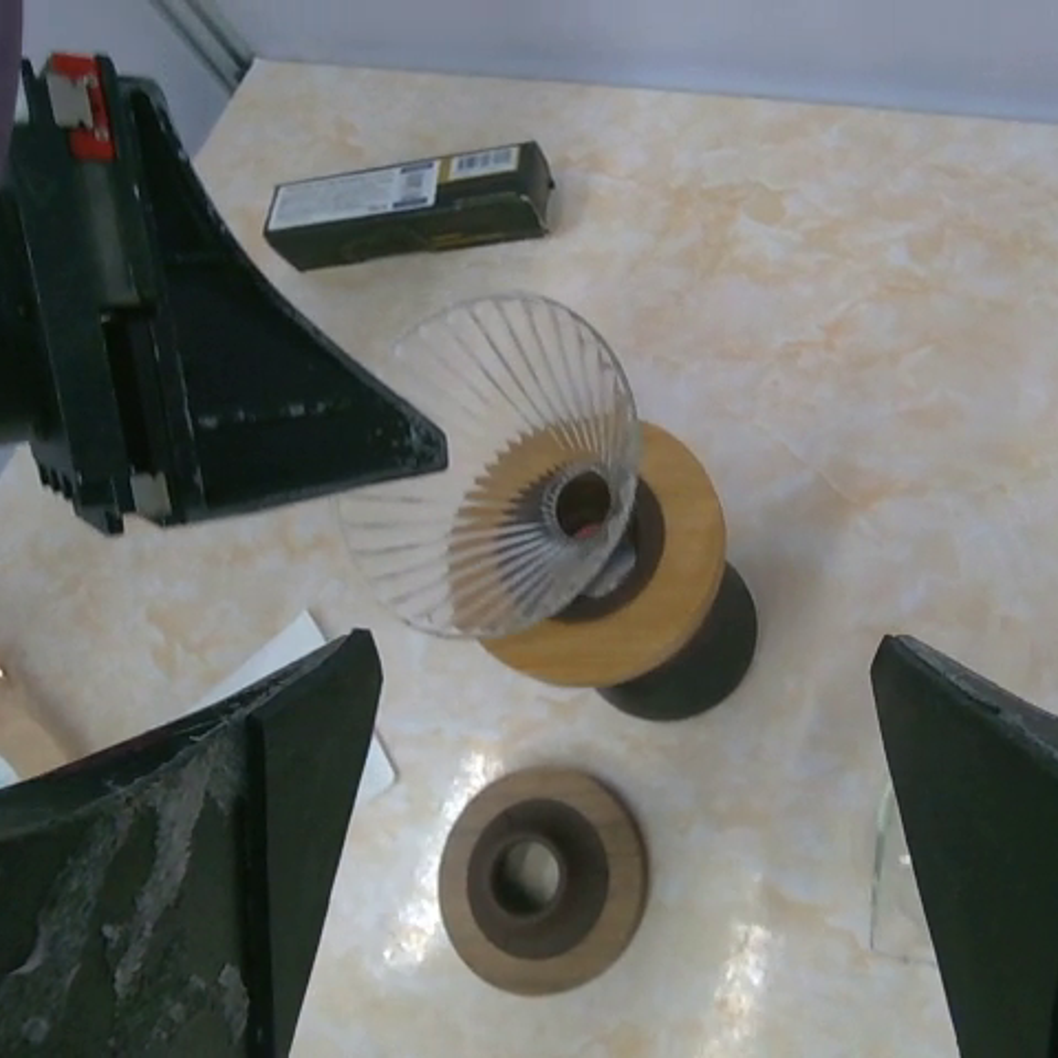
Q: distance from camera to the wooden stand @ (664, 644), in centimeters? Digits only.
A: 28.5
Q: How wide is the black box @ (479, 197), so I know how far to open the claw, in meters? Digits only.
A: 0.052
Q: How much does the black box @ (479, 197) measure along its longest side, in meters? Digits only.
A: 0.188
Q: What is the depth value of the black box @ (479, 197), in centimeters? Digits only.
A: 52.0
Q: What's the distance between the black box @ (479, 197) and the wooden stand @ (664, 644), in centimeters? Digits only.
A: 35.3
